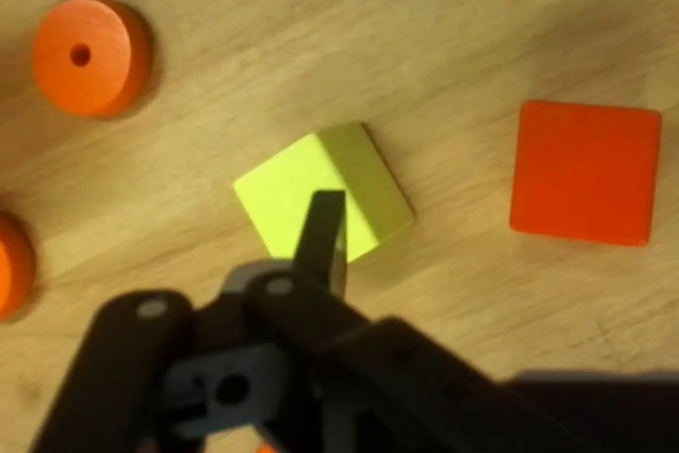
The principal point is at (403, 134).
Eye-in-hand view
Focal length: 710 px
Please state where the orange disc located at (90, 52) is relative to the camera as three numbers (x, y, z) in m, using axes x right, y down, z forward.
[-0.098, -0.026, 0.224]
